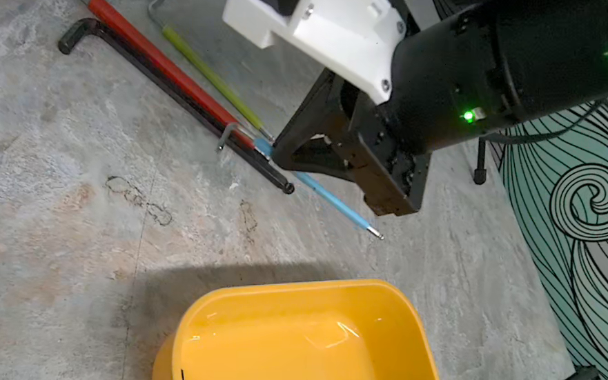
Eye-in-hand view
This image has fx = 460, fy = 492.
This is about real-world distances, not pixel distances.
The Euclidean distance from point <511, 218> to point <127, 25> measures 61.1 cm.
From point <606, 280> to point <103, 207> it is 74.2 cm.
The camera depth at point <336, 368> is 40.2 cm.
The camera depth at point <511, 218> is 76.2 cm.
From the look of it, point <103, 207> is 33.5 cm from the camera.
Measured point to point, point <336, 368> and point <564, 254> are 54.2 cm apart.
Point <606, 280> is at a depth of 74.8 cm.
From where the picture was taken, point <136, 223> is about 34.7 cm away.
